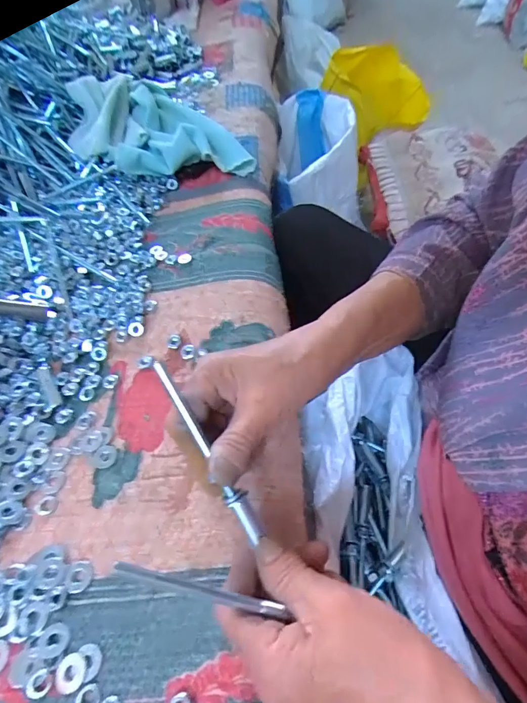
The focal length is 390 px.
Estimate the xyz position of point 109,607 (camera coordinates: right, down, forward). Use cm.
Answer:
(-10.1, 16.8, 25.8)

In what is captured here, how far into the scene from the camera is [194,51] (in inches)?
27.62

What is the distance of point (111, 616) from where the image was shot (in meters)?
0.255

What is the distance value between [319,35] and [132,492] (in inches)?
47.73

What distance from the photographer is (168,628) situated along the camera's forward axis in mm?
247

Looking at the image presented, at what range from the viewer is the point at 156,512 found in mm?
291

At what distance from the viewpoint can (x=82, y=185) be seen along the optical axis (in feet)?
1.628

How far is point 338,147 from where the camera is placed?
70.3cm

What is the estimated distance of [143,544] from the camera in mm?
279

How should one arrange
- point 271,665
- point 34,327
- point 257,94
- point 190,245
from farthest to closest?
1. point 257,94
2. point 190,245
3. point 34,327
4. point 271,665

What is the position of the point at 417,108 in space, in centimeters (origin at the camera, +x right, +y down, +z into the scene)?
(41.9, -66.0, 107.1)

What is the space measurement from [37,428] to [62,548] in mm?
105

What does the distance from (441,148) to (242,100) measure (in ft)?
1.785

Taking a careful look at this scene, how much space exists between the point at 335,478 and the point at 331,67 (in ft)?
3.088

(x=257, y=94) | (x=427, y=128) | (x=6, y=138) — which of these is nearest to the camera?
(x=6, y=138)

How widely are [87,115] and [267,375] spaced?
52.6cm

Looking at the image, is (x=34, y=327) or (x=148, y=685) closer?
(x=148, y=685)

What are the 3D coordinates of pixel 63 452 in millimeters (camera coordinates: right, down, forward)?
(-164, 83, 324)

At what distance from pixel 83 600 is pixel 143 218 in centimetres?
38.9

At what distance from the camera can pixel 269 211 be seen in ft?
1.587

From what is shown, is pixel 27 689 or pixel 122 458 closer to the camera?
pixel 27 689

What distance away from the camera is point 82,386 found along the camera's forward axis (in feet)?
1.179

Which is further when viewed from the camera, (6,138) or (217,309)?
(6,138)
